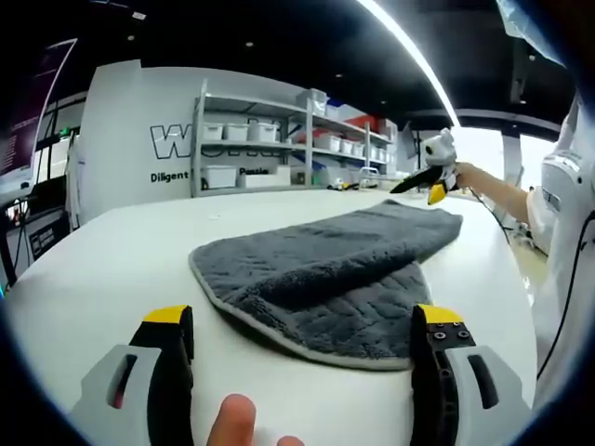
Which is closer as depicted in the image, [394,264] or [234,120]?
[394,264]

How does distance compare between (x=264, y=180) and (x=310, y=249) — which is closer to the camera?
(x=310, y=249)

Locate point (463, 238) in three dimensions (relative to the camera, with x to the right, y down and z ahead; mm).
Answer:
(343, 35, 313)

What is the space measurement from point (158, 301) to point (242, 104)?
102.95 inches

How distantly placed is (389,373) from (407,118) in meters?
6.113

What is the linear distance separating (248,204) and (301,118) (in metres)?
2.728

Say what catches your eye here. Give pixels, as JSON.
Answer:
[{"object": "white tabletop", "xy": [112, 260]}, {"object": "dark grey plush towel", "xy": [325, 274]}]

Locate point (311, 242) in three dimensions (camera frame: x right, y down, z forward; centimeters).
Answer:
(1.6, 3.0, 29.2)

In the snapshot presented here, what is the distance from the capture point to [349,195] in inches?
43.08

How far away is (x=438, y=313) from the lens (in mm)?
81

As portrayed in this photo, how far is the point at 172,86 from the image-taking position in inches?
70.34

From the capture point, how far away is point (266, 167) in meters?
2.996

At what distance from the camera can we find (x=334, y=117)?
9.676ft

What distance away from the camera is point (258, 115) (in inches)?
106.65

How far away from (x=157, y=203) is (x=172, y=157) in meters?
1.817

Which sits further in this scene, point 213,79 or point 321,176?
point 321,176

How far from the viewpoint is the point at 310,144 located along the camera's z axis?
260.3 cm

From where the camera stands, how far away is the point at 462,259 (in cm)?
21.9
